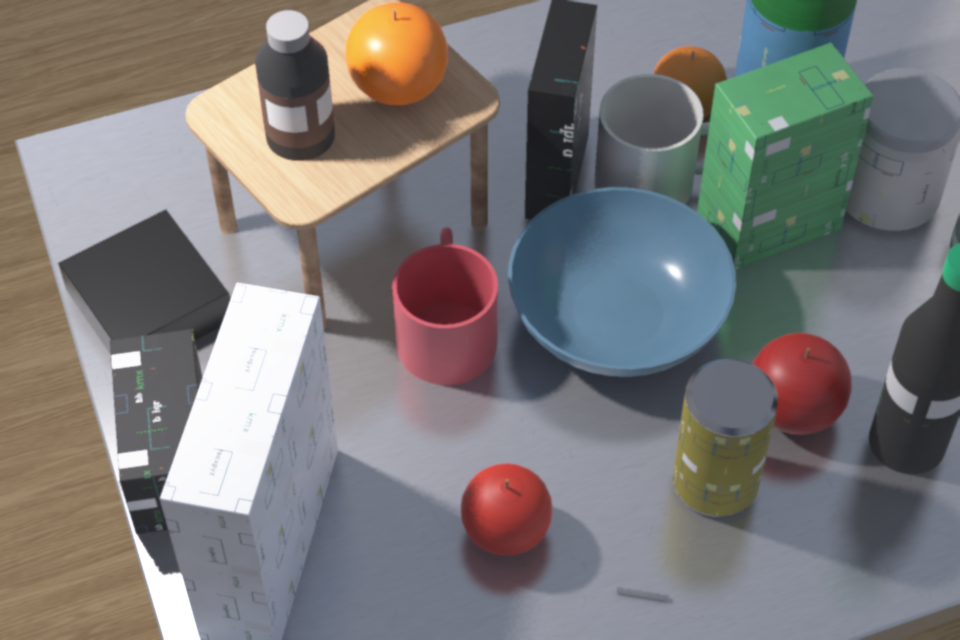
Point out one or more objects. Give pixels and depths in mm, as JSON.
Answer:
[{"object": "bottle", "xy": [294, 89], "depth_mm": 1364}]

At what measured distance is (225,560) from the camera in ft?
4.096

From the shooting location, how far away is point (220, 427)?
1228 millimetres

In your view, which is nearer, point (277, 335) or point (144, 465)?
point (277, 335)

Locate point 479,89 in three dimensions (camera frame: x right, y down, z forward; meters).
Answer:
(0.000, -0.181, 1.470)

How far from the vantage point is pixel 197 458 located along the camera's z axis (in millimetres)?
1214

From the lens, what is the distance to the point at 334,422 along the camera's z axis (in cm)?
141.9

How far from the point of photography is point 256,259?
156.2 cm

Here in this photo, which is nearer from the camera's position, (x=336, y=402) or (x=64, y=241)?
(x=336, y=402)

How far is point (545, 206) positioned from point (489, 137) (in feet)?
0.355

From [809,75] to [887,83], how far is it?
0.099m

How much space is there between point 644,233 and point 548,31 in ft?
0.612

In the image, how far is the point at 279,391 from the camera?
1.245 meters

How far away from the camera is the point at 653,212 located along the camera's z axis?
1541 mm

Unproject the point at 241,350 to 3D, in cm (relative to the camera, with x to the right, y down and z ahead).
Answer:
(-16.1, 2.1, 126.4)

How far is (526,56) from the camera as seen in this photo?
1.696 m

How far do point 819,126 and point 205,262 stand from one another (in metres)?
0.498

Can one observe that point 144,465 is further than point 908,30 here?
No
